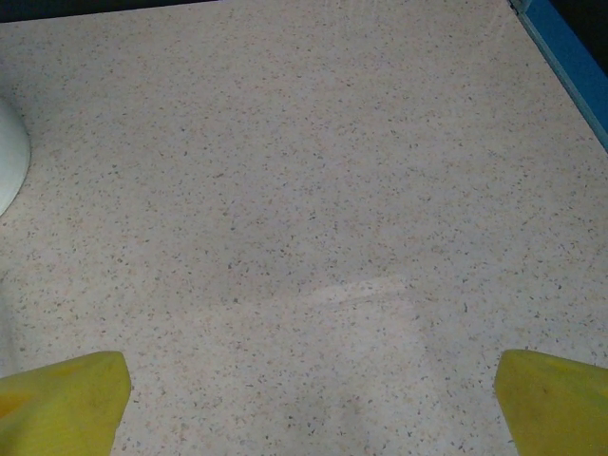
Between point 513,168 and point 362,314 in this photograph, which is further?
point 513,168

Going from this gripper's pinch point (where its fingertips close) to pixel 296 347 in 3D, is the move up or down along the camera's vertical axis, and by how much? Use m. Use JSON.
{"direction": "down", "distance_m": 0.057}

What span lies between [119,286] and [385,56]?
0.383 meters

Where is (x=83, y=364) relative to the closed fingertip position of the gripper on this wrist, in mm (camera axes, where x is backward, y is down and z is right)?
(12, -5, -50)

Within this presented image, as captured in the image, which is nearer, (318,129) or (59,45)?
(318,129)

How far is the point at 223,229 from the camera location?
341 millimetres

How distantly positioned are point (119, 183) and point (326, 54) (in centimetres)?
27.7

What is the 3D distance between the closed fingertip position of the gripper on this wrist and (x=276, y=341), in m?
0.212

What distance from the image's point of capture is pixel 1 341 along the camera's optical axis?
0.971 feet

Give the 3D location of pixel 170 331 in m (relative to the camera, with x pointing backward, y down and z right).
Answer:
(-0.300, 0.080, -0.109)

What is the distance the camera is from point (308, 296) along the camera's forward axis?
1.026 feet

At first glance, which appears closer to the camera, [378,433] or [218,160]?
[378,433]

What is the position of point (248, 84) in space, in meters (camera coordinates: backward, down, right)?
(-0.422, -0.168, -0.065)

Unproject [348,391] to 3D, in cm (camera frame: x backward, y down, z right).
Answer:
(-28.0, 12.1, 3.2)

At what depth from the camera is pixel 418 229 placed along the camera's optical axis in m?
0.340

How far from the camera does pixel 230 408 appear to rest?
275mm

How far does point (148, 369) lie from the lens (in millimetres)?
287

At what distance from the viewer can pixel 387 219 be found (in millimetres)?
345

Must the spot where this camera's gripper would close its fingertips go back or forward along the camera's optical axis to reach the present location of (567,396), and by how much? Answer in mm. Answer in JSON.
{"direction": "back", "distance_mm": 24}

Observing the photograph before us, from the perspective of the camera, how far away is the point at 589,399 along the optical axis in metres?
0.065

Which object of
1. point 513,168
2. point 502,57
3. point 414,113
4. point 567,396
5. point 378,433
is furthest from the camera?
point 502,57

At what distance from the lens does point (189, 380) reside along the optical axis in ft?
0.930

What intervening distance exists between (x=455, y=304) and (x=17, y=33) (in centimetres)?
59.4

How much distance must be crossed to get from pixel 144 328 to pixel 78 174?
7.04 inches

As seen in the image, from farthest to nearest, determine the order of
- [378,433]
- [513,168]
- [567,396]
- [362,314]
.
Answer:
[513,168], [362,314], [378,433], [567,396]

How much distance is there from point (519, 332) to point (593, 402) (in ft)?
0.887

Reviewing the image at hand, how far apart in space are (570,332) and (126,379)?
1.099ft
